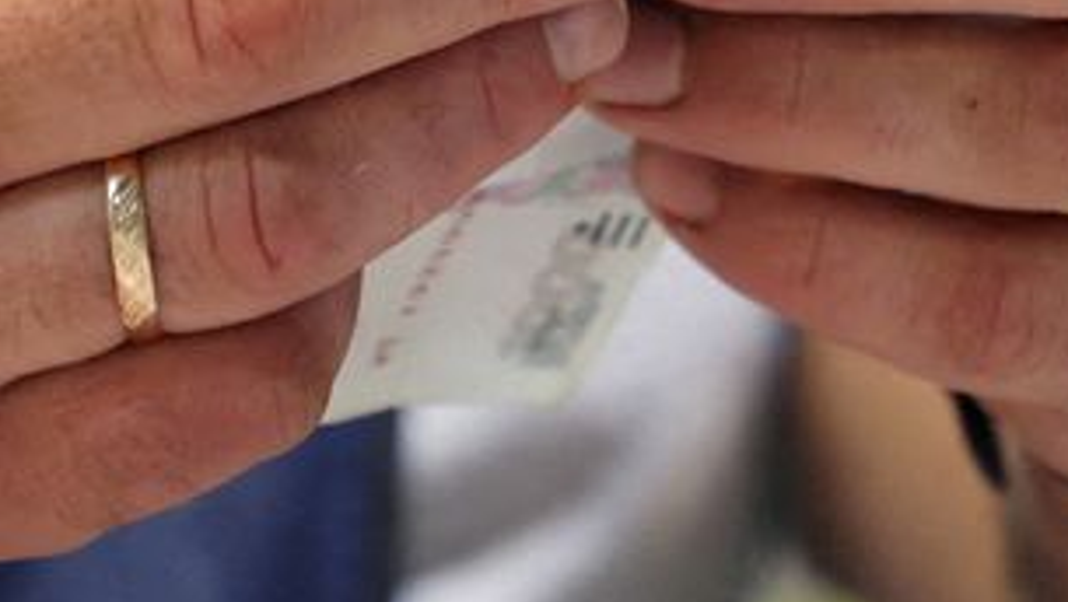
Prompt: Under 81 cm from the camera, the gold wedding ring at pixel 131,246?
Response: yes

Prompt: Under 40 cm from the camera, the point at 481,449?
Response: no

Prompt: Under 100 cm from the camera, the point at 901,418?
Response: yes

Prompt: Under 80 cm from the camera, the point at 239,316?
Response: yes

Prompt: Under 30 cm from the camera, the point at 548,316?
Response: no

